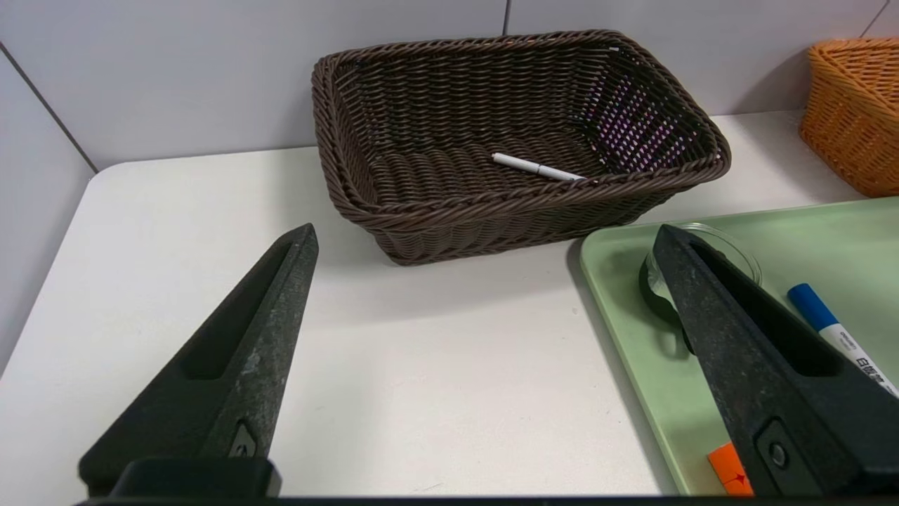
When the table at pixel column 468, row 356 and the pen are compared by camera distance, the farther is the pen.
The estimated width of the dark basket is nineteen centimetres.
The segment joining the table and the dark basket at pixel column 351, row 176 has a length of sixteen centimetres.
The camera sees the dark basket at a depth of thirty-two centimetres.
